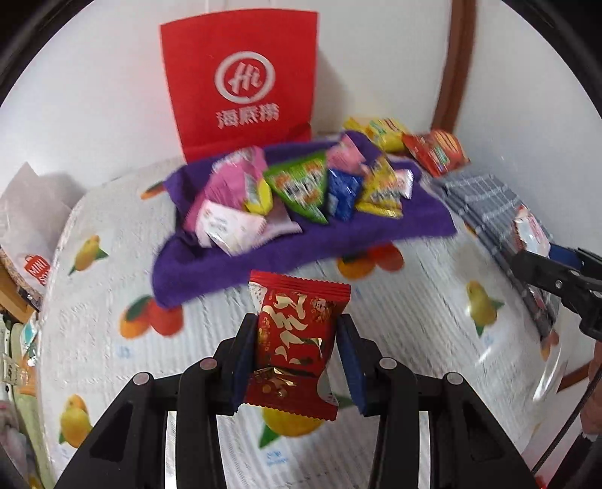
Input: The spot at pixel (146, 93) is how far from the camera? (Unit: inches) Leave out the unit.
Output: 10.7
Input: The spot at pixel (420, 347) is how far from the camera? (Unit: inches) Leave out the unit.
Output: 7.4
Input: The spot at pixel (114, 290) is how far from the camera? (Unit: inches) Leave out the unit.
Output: 8.2
